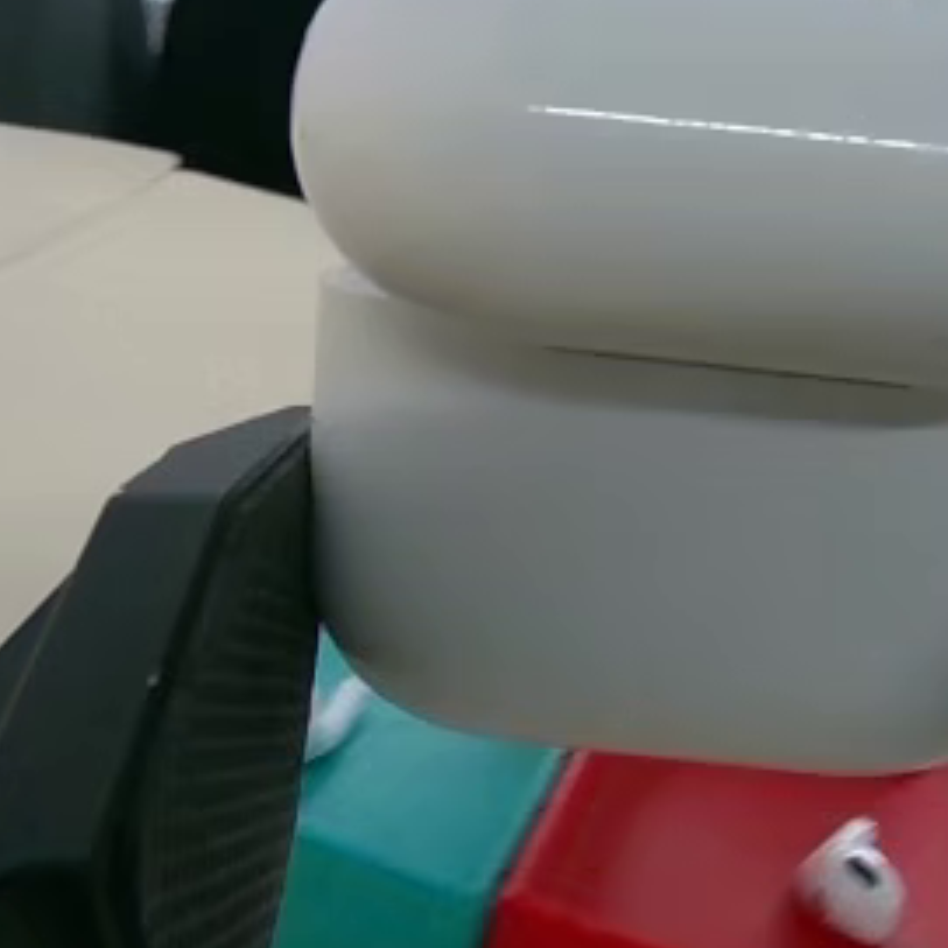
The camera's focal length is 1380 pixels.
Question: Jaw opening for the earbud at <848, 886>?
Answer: Looks like 21 mm.

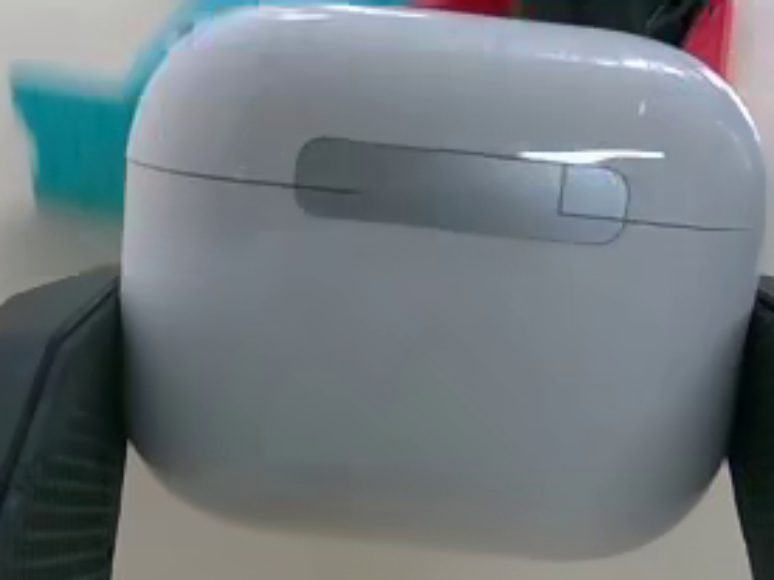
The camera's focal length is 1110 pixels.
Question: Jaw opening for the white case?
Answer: Looks like 52 mm.

